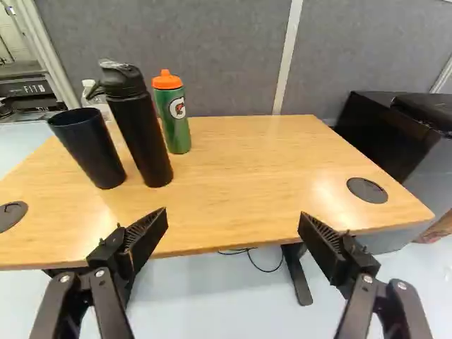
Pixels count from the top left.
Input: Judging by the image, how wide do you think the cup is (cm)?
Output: about 8.5 centimetres
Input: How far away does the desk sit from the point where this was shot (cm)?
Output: about 47.5 centimetres
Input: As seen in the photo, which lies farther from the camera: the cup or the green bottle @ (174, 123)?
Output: the green bottle
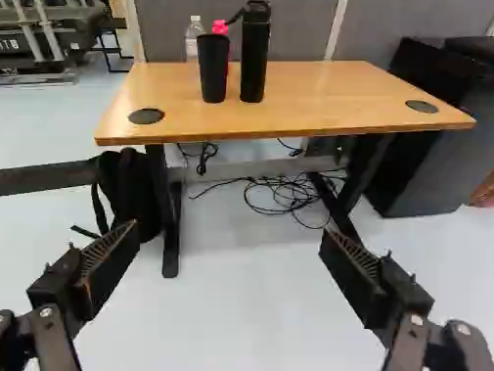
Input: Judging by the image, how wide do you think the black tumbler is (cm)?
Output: about 7.4 centimetres
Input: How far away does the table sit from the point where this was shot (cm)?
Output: about 78.8 centimetres
